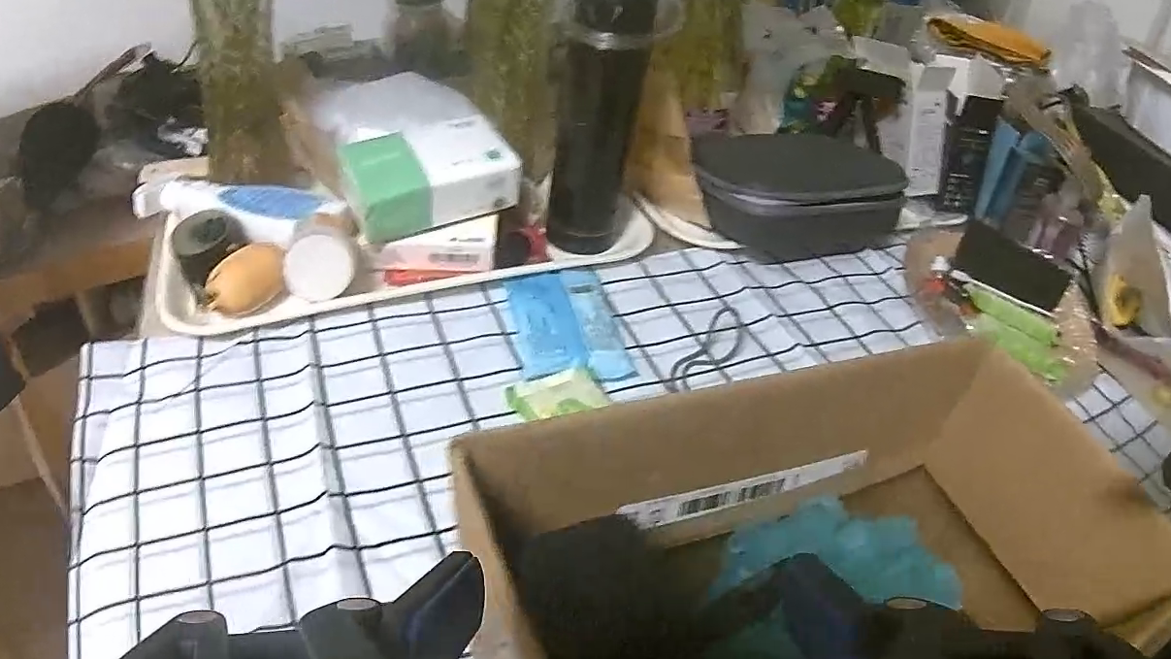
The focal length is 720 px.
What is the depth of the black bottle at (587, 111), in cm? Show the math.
Physical size ≈ 6.5 cm
Edge pixels: (557, 106), (637, 121)
Apparent size = sqrt((637 - 557)^2 + (121 - 106)^2) = 81 px
Depth = focal length * physical size / apparent size = 720 * 6.5 / 81 = 57.8 cm
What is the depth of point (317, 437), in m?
0.429
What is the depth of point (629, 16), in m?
0.483
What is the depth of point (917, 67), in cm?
68.9
